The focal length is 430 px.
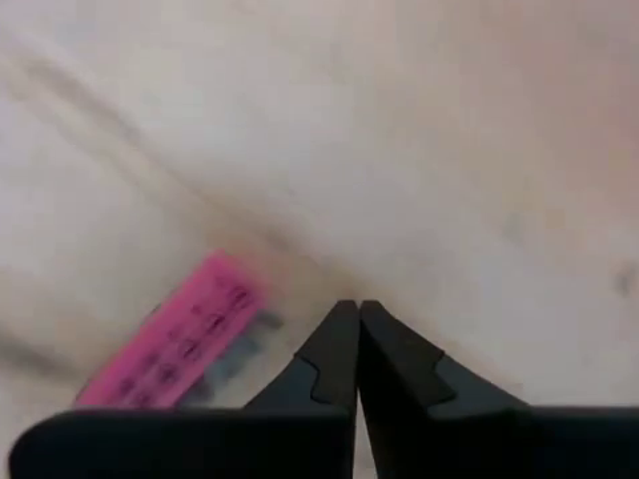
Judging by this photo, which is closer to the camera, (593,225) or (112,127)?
(112,127)

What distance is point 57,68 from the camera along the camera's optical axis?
0.311ft

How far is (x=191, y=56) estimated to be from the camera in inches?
3.91

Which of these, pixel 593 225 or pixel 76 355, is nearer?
pixel 76 355

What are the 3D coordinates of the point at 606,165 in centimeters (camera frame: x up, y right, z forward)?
(2.0, 7.8, 11.8)

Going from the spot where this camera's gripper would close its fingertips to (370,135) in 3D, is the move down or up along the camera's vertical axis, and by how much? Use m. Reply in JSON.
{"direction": "up", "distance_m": 0.045}

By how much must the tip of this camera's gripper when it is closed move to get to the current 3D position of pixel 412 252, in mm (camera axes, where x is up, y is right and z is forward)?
(16, 15, 0)

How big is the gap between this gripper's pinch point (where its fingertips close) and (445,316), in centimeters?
2.4

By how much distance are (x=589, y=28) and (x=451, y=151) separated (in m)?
0.05

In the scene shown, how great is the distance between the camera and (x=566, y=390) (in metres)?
0.12

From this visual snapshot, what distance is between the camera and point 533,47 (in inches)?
4.46

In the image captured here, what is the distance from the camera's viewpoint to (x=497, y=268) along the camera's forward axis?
0.11 meters

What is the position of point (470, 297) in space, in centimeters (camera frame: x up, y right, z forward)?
(-1.5, 3.9, 11.3)

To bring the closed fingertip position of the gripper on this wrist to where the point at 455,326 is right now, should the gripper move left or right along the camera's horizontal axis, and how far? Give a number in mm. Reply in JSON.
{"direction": "right", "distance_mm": 27}

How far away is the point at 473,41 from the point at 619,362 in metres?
0.10

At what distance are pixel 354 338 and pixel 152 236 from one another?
5.3cm

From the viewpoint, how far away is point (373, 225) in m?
0.11

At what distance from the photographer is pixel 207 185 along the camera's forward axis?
0.10 metres

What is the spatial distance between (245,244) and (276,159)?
0.071 ft

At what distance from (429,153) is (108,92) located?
0.254ft

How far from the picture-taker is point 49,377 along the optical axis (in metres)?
0.10

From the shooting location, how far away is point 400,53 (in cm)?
10.7

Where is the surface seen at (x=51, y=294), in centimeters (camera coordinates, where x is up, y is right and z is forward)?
(-1.3, -6.1, 9.6)

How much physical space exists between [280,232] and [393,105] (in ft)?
0.14
